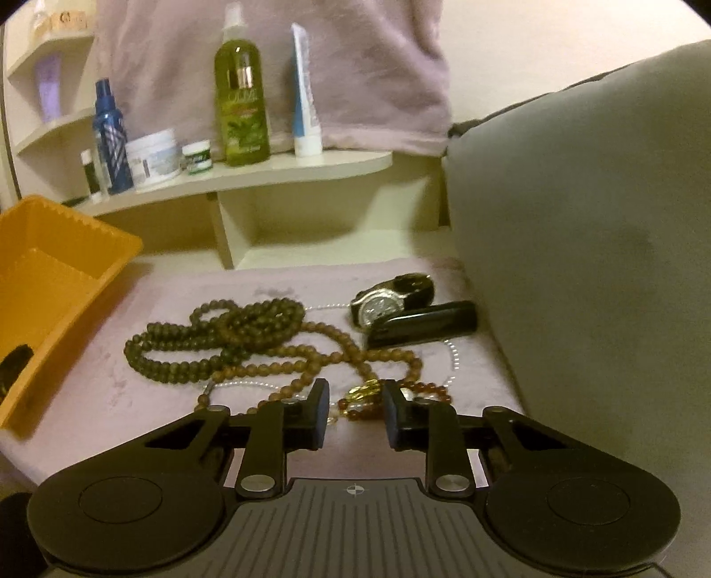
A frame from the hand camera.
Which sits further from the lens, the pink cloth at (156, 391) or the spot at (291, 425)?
The pink cloth at (156, 391).
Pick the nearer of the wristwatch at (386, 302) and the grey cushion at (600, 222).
The grey cushion.
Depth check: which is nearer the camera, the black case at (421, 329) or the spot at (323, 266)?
The black case at (421, 329).
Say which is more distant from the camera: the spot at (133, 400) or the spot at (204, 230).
The spot at (204, 230).
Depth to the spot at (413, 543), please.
41mm.
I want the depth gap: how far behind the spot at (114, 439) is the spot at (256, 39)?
96mm.
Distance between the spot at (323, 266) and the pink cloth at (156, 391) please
185mm.
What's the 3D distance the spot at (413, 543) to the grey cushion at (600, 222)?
151mm.
